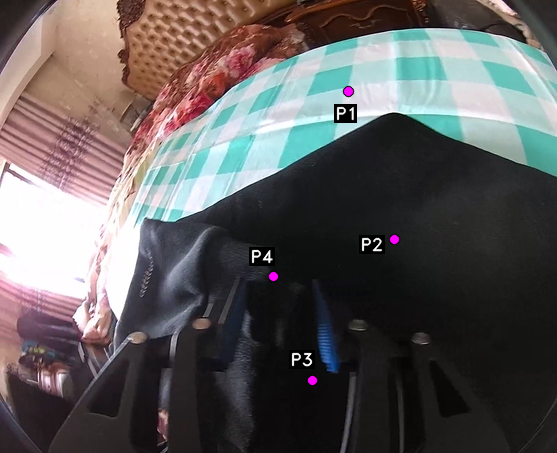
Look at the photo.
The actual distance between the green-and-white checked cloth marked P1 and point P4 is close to 8 inches.
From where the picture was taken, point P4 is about 5 inches away.
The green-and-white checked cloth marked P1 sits 8 inches from the camera.
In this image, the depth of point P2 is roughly 4 inches.
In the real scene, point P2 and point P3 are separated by 4 inches, point to point.
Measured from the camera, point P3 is 4 inches away.
